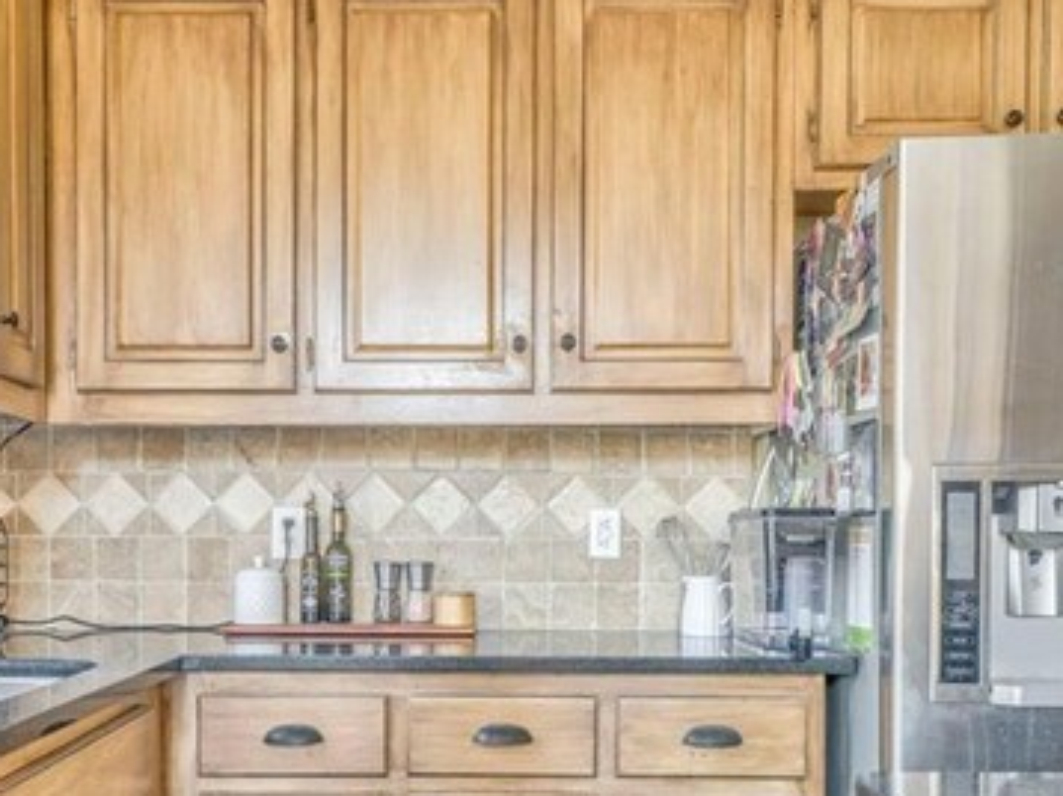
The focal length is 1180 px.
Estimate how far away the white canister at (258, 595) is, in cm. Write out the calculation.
Edges: (258, 556), (258, 626)
Real size ≈ 15.3 cm
Size in the image = 626 − 556 = 70 px
Distance from the camera = focal length × real size / size in the image = 1180 × 15.3 / 70 = 257.9 cm
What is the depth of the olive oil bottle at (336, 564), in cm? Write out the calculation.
Edges: (338, 491), (338, 623)
Real size ≈ 29.6 cm
Size in the image = 623 − 491 = 132 px
Distance from the camera = focal length × real size / size in the image = 1180 × 29.6 / 132 = 264.6 cm
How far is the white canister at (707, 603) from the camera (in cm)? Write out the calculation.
Edges: (705, 575), (705, 640)
Real size ≈ 13.8 cm
Size in the image = 640 − 575 = 65 px
Distance from the camera = focal length × real size / size in the image = 1180 × 13.8 / 65 = 250.5 cm
